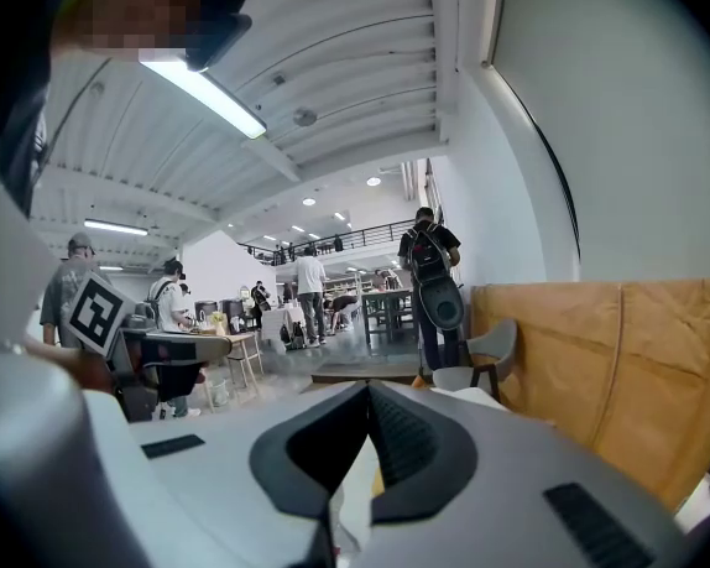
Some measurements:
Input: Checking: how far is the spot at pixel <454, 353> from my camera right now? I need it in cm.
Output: 155.0 centimeters
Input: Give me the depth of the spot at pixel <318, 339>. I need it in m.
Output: 3.018 meters
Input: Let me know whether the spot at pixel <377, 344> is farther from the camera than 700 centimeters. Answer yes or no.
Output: no
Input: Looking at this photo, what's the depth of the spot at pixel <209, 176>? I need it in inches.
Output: 79.0 inches
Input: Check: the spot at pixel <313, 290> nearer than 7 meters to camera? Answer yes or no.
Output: yes
